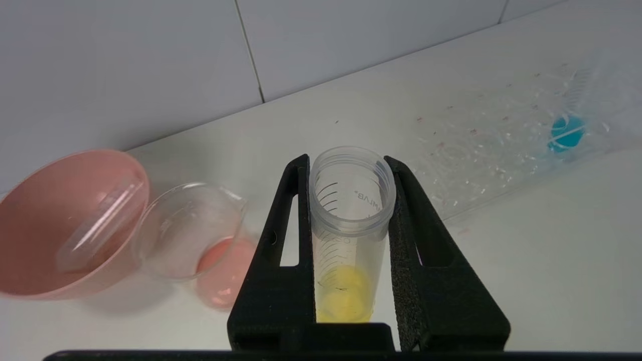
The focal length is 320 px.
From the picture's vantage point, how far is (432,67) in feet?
1.54

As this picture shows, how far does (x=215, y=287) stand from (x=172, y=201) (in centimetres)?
10.6

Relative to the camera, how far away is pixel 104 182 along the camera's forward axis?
13.99 inches

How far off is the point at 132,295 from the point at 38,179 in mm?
151

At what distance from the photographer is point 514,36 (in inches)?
19.42

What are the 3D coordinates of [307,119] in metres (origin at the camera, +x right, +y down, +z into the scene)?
(-0.013, -0.079, 0.434)

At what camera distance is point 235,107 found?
447 mm

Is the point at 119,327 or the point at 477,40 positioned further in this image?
the point at 477,40

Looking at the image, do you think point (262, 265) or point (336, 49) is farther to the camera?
point (336, 49)

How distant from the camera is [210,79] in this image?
0.40 metres

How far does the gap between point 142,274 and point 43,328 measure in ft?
0.33

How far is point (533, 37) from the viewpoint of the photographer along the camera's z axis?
1.602 feet

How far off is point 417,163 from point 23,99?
426mm

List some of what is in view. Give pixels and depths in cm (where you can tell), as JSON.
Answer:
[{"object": "pink bowl", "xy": [35, 201], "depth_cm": 32.5}, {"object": "empty clear tube", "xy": [97, 225]}, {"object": "beaker", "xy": [182, 228]}]

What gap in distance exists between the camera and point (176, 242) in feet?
1.00

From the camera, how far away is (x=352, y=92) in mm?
455

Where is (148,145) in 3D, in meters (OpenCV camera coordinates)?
(-0.227, -0.044, 0.432)

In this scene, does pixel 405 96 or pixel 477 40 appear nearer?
pixel 405 96
